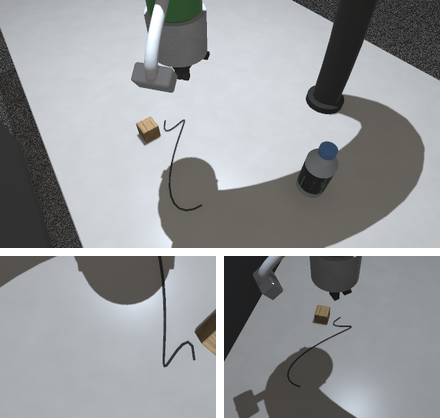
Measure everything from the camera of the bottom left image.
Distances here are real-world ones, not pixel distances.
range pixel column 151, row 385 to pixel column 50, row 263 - 8.8 inches
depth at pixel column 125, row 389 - 14.3 inches
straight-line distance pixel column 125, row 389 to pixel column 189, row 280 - 7.5 inches
